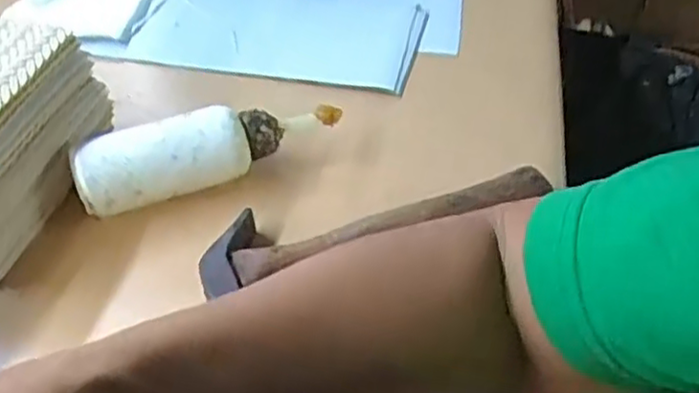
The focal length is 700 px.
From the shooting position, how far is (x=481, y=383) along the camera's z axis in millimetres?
262

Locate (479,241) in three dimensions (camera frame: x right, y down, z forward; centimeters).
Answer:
(5.3, 1.8, 28.3)

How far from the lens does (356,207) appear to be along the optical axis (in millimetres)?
423

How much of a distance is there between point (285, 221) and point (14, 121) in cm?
15.6

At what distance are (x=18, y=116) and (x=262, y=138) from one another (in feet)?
0.432

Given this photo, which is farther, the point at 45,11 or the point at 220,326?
the point at 45,11

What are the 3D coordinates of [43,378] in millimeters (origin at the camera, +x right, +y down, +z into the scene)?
(-77, 46, 175)

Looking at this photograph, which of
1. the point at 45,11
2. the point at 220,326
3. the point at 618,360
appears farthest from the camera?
the point at 45,11

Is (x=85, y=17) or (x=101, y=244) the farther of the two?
(x=85, y=17)

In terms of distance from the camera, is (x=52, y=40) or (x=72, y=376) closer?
(x=72, y=376)

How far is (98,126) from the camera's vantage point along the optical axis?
424 millimetres

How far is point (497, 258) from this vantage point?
27.7cm

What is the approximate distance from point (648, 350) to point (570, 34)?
0.442 m

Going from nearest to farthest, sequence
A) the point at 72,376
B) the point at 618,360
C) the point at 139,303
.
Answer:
the point at 72,376
the point at 618,360
the point at 139,303

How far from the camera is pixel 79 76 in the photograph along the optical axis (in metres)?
0.404

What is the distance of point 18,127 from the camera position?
0.367 m

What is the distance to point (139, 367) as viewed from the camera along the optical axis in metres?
0.191

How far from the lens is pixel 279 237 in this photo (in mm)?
410

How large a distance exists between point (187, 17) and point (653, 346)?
418 mm

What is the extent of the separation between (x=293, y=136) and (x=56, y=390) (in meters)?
0.277

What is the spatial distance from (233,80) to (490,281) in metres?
0.294

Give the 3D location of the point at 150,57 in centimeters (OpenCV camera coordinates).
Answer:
(-14.6, -10.2, 51.2)

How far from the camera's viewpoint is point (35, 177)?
38.4 cm
